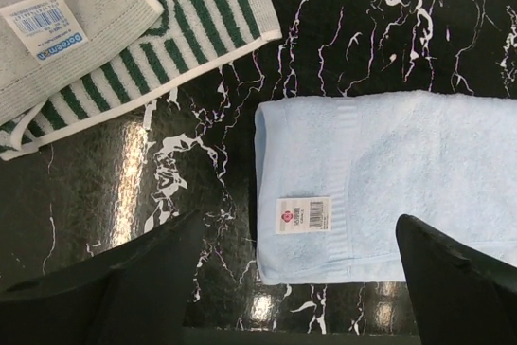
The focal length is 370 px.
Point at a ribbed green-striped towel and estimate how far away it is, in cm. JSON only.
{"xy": [218, 17], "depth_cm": 27.8}
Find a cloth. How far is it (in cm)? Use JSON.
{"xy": [502, 173], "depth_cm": 35.7}
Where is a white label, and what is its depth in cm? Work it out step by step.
Pixel: (43, 22)
Endpoints: (20, 39), (69, 9)
Size in the image = √((69 − 20)² + (39 − 9)²) = 57 px
True size ≈ 3.5 cm
Distance = focal length × true size ÷ size in the image = 370 × 3.5 ÷ 57 = 22.7 cm
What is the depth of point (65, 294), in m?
0.065
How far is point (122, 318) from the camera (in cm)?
8.3
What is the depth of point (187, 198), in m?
0.295
